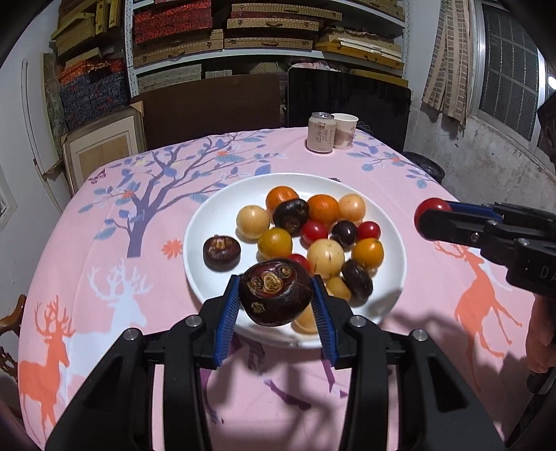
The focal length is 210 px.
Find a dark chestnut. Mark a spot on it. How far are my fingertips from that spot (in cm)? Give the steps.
Where the fingertips would meet: pixel (274, 284), depth: about 13.1 cm
Dark chestnut: pixel (275, 288), depth: about 10.4 cm
Ahead = object depth - fingertip depth = 10.4 - 13.1 = -2.7 cm
Right of the fingertips: about 0.0 cm
Down from the fingertips: about -0.5 cm
Total distance = sqrt(ahead^2 + right^2 + down^2) = sqrt((-2.7)^2 + 0.0^2 + (-0.5)^2) = 2.7 cm
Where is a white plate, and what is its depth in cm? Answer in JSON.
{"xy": [215, 217], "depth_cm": 27.0}
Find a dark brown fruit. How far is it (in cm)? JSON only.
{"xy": [358, 281], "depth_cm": 18.0}
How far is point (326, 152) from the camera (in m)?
0.47
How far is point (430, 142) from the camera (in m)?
1.21
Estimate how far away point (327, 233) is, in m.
0.25
